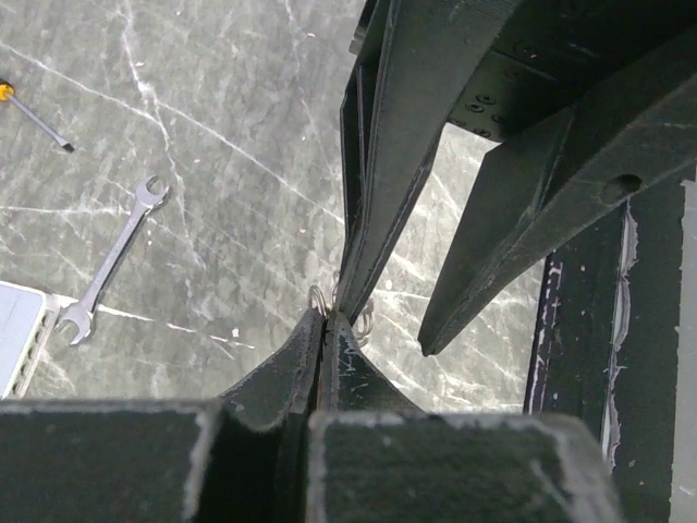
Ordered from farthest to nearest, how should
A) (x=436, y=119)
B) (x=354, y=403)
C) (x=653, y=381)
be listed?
1. (x=653, y=381)
2. (x=436, y=119)
3. (x=354, y=403)

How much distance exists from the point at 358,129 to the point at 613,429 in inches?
14.10

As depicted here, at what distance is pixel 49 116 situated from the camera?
1.592ft

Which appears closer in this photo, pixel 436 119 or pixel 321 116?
pixel 436 119

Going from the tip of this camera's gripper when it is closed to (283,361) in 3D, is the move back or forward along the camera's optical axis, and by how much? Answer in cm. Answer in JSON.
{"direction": "back", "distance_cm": 5.0}

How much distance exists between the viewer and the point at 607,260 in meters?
0.425

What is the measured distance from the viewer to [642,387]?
39.0 centimetres

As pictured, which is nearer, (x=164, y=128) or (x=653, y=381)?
(x=653, y=381)

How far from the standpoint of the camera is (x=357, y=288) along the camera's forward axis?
14.2cm

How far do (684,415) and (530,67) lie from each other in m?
0.393

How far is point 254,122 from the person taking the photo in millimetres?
479

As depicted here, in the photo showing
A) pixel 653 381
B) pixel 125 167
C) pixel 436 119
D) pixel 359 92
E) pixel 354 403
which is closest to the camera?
pixel 354 403

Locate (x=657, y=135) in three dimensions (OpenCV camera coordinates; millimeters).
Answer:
(64, -26, 97)

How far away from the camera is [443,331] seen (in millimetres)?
149

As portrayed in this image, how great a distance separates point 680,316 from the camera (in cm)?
40.7

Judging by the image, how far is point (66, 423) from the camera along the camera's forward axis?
33mm

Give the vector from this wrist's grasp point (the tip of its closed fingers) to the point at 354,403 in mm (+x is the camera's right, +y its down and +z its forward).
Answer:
(7, 5, -71)

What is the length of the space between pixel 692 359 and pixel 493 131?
1.190 ft

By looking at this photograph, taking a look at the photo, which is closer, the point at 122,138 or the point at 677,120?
the point at 677,120

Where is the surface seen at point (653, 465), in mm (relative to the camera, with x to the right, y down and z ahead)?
(245, 164, 372)

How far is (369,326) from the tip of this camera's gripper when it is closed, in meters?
0.264

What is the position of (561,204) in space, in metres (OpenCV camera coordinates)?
(0.052, -0.014, 0.115)

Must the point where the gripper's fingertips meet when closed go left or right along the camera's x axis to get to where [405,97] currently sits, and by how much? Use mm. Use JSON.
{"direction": "right", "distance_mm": 19}

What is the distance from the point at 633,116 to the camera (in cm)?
9.5

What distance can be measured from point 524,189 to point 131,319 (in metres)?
0.387

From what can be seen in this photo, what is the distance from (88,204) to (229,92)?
0.180m

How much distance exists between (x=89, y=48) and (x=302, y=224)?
1.045 ft
